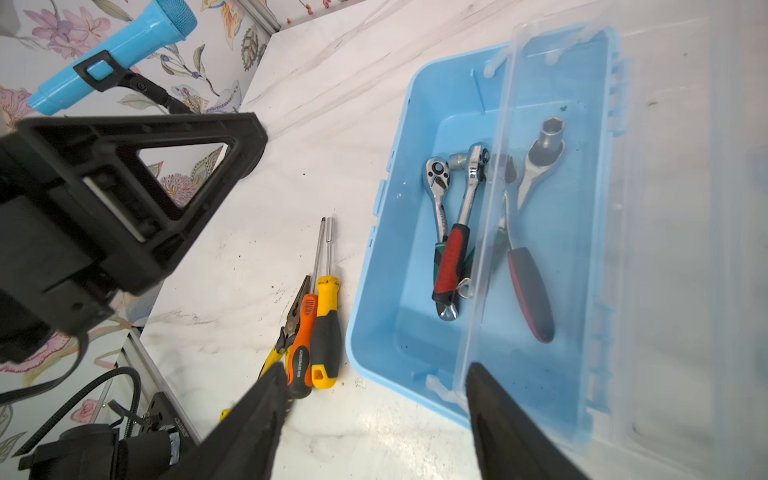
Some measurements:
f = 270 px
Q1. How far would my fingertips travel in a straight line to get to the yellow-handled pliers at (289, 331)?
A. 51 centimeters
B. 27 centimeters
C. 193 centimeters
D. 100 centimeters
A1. B.

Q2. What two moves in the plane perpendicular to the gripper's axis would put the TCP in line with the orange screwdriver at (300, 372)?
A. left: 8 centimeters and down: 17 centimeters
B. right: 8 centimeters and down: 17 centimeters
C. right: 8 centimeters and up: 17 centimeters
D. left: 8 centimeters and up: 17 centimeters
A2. A.

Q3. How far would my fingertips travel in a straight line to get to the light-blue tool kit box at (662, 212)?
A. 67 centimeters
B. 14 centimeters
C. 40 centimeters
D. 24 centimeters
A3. D.

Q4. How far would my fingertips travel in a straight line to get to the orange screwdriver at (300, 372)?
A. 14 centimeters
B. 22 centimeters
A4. B.

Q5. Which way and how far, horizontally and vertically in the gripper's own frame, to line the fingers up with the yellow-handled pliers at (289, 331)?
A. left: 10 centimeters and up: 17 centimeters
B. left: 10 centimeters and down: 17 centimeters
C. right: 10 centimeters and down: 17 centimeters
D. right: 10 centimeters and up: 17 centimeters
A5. B.

